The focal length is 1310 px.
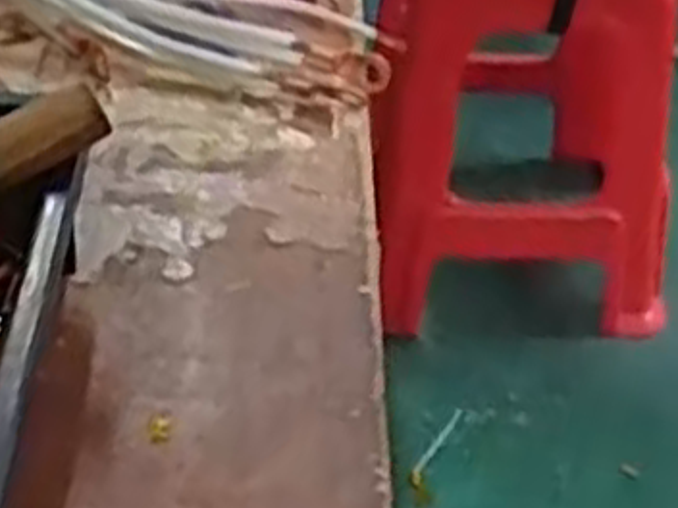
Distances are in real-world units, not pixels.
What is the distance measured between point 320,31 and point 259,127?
3.48 inches

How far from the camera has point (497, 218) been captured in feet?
4.506

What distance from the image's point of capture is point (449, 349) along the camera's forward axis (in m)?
1.447

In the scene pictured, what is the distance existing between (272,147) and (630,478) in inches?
32.34

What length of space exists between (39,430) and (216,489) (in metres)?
0.069

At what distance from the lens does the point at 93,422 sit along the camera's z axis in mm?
472

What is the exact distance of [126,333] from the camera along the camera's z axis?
0.508 m

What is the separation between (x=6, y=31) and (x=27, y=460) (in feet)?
1.018

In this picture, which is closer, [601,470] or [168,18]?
[168,18]

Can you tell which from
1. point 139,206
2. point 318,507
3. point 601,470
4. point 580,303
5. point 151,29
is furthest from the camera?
point 580,303

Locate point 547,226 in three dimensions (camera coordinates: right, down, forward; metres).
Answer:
(0.216, -0.029, 1.351)

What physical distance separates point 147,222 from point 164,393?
10.6 centimetres

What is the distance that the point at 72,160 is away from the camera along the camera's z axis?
0.489 metres

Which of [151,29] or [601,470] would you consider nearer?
[151,29]

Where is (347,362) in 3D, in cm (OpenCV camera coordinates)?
(0.3, 4.1, 49.8)

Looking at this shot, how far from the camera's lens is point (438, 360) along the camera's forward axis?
1.427 meters

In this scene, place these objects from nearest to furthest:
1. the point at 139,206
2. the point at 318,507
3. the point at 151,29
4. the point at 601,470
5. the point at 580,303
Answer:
the point at 318,507, the point at 139,206, the point at 151,29, the point at 601,470, the point at 580,303

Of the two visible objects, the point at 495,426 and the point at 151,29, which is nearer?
the point at 151,29

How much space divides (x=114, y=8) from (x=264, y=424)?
0.291m

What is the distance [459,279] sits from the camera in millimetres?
1474

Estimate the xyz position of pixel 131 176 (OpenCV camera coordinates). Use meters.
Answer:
(-0.093, -0.035, 0.588)

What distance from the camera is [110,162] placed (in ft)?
1.956

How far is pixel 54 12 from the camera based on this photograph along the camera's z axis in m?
0.683
